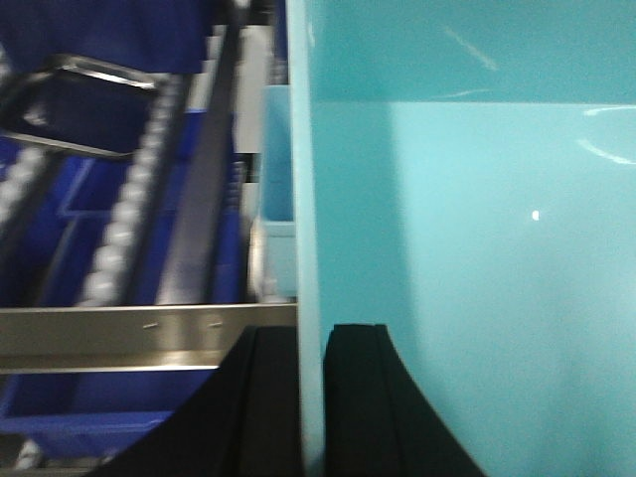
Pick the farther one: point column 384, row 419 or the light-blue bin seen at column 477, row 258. The light-blue bin seen at column 477, row 258
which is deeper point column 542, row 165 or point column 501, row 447 Point column 542, row 165
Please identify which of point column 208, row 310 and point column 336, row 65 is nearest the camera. Point column 336, row 65
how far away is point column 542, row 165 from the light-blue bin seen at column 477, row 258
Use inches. 2.1 inches
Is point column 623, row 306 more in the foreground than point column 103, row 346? Yes
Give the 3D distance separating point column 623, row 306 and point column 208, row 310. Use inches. 11.9 inches
